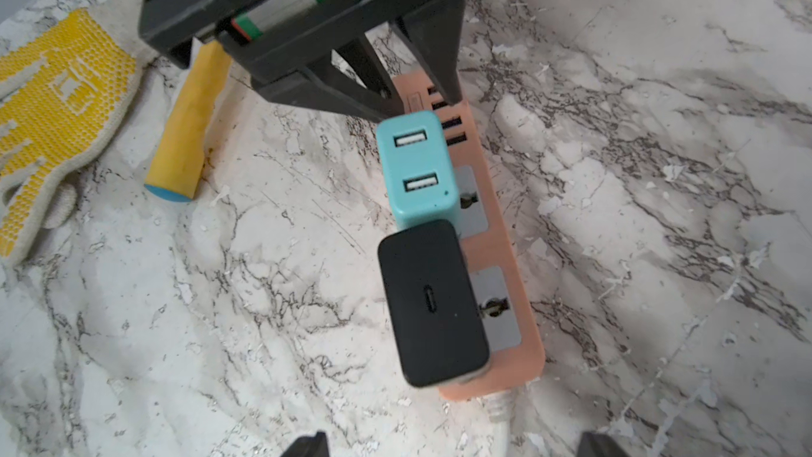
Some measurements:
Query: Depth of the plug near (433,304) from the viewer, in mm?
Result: Approximately 128 millimeters.
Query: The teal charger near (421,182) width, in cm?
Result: About 2.5 centimeters across.
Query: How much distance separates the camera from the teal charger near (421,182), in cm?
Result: It's 14.4 centimeters away.
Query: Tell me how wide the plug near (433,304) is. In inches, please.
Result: I'd put it at 1.1 inches.
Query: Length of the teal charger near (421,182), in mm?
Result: Roughly 41 millimeters at its longest.
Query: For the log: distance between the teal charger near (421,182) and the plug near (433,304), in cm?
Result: They're about 4.2 centimeters apart.
